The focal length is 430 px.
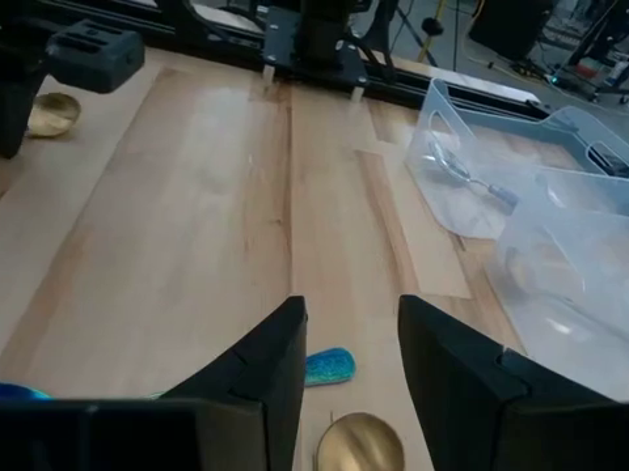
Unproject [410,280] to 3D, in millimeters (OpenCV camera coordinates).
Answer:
(70, 33, 307)

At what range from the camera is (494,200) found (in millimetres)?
391

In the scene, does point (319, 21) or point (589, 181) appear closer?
point (589, 181)

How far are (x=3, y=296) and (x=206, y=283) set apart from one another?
10.3cm

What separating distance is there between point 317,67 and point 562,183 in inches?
11.68

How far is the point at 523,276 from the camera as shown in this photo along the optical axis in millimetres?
313

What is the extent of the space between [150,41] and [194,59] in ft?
0.167

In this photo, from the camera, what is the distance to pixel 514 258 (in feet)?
1.060

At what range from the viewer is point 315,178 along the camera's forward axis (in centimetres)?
36.9

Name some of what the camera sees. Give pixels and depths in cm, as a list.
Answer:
- gold bowl [359, 444]: 19.4 cm

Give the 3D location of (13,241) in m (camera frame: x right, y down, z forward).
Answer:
(-0.174, 0.003, 0.246)

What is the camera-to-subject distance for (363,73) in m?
0.511

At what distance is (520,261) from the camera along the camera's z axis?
12.49 inches

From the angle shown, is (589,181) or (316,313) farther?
(589,181)

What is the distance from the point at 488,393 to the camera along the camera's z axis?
6.4cm

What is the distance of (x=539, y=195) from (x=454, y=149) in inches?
3.27

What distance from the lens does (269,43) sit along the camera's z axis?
0.494 m

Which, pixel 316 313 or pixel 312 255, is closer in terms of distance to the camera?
pixel 316 313
